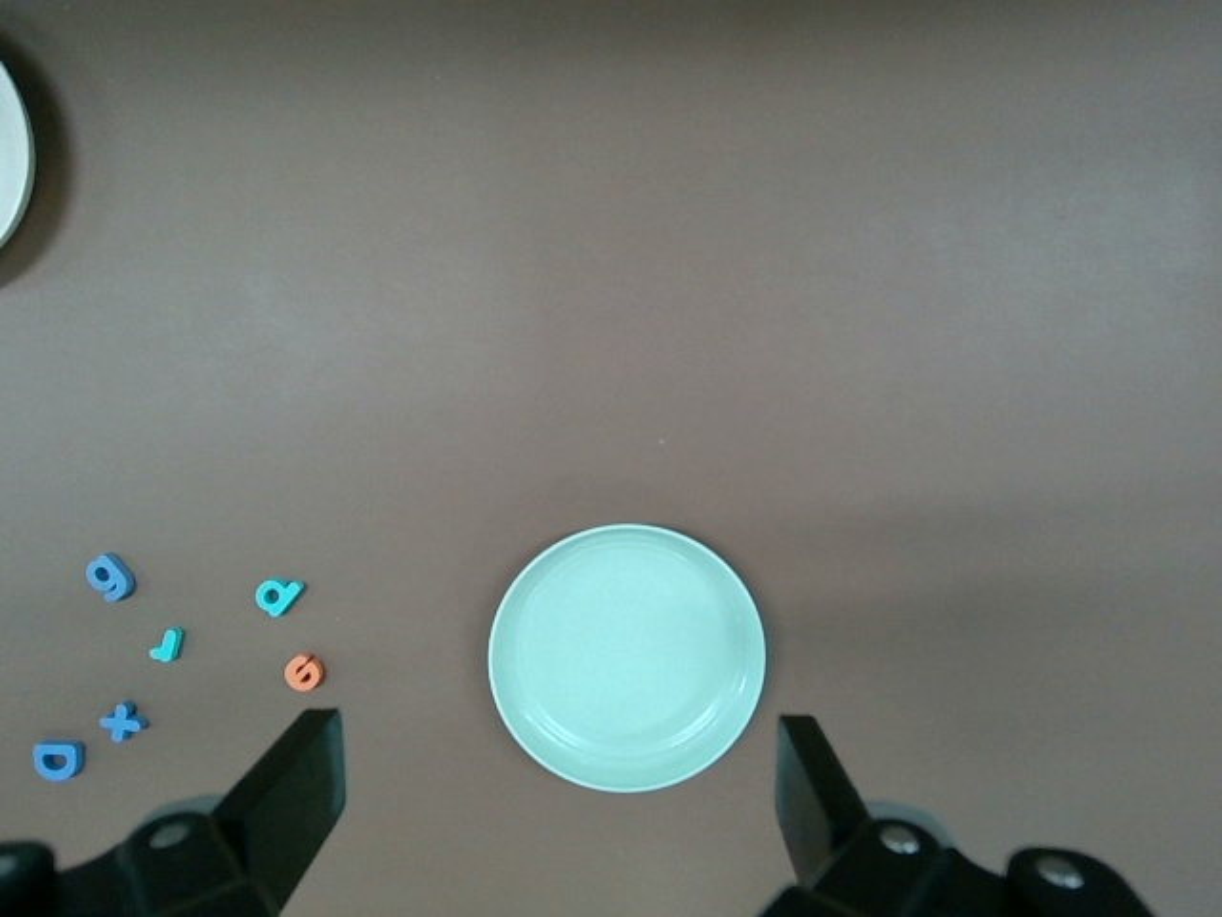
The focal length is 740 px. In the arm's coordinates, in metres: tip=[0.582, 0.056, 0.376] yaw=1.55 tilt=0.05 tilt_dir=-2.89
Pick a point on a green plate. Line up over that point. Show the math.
Green plate: at (625, 648)
Going straight down, the gripper lands at: (603, 508)
Gap right in the image ~ 0.015 m
Gap up in the image ~ -0.105 m
Image right, in the arm's axes = (cos(yaw), sin(yaw)) = (cos(1.55), sin(1.55)) = (0.021, 1.000)
Image up, in the arm's axes = (-sin(yaw), cos(yaw)) = (-1.000, 0.021)
Move = gap right * image right + gap up * image up = 0.015 * (0.021, 1.000) + (-0.105) * (-1.000, 0.021) = (0.105, 0.013) m
Goal = tip + move = (0.582, 0.056) + (0.105, 0.013) = (0.687, 0.069) m
Length of the move = sqrt(0.105**2 + 0.013**2) = 0.106 m
Lined up before moving (within 0.02 m)? 0.106 >= 0.02, so no
